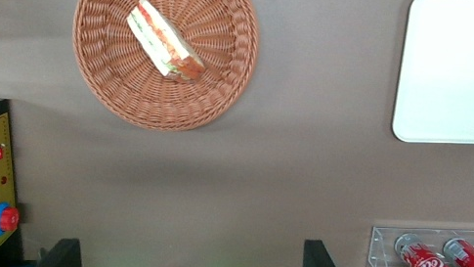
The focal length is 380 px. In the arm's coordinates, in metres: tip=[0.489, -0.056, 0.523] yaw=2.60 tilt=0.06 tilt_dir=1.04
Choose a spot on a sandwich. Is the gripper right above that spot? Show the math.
Sandwich: at (174, 58)
Spot straight below the gripper: (214, 88)
Offset right in the image: about -0.054 m
Offset up in the image: about 0.057 m
Image right, in the arm's axes = (cos(yaw), sin(yaw)) = (cos(2.60), sin(2.60)) = (-0.857, 0.516)
Image up, in the arm's axes = (-sin(yaw), cos(yaw)) = (-0.516, -0.857)
Move = offset right * image right + offset up * image up = -0.054 * (-0.857, 0.516) + 0.057 * (-0.516, -0.857) = (0.017, -0.077) m
Target = tip + move = (0.489, -0.056) + (0.017, -0.077) = (0.506, -0.133) m
Distance to move = sqrt(0.017^2 + (-0.077)^2) = 0.079 m
Lined up (within 0.02 m)? 0.079 >= 0.02, so no
